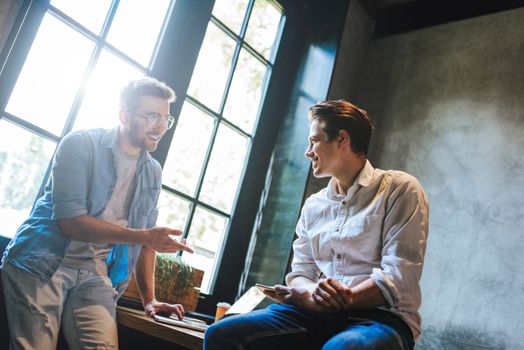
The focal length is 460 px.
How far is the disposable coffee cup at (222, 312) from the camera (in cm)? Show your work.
Edge pixels: (228, 303), (215, 321)
Physical size ≈ 12.0 cm
Size in pixels = √((228 − 215)² + (321 − 303)²) = 22 px
Depth = focal length × physical size ÷ size in pixels = 460 × 12.0 ÷ 22 = 250.9 cm
